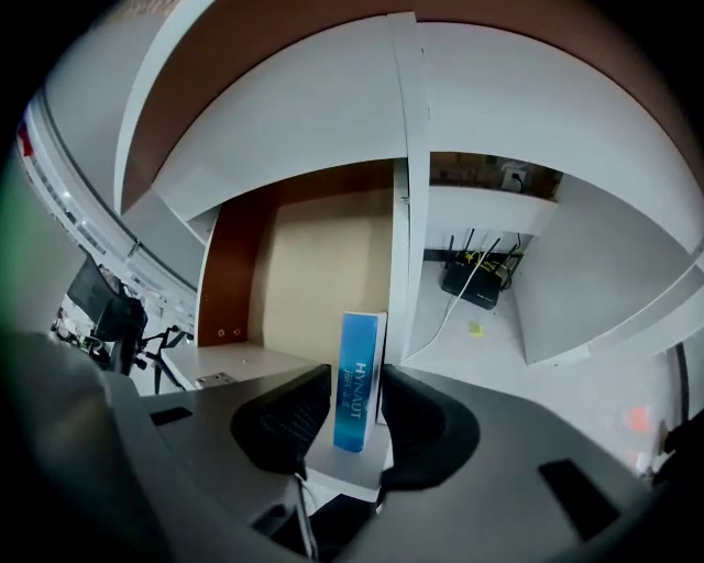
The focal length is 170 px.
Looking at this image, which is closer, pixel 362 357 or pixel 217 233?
pixel 362 357

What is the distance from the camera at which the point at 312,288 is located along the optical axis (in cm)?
29.5

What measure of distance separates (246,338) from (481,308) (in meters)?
0.943

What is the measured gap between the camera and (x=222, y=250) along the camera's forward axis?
0.840 ft

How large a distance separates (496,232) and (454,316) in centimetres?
42.2

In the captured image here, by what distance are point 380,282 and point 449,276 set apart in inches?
27.54

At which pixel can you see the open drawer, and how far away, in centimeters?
(331,275), 28.8 centimeters

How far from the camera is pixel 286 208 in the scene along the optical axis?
1.115 ft

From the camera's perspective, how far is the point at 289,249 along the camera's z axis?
1.061 ft

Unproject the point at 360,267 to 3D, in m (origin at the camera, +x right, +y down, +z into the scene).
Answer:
(0.009, -0.023, 0.273)

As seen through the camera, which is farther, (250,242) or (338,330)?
(250,242)

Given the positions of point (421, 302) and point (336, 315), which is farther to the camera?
point (421, 302)

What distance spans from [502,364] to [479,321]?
0.748 ft

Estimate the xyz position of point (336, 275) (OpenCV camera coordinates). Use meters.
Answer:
(-0.032, -0.010, 0.285)

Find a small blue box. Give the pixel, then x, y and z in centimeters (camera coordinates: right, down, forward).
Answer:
(361, 352), at (0.4, 4.3, 9.6)

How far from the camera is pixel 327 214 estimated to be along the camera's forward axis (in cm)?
31.1

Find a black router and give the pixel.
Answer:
[479,276]

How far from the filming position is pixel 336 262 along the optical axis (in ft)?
0.951

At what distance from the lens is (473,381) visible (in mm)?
560

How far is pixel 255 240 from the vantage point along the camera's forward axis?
0.327m
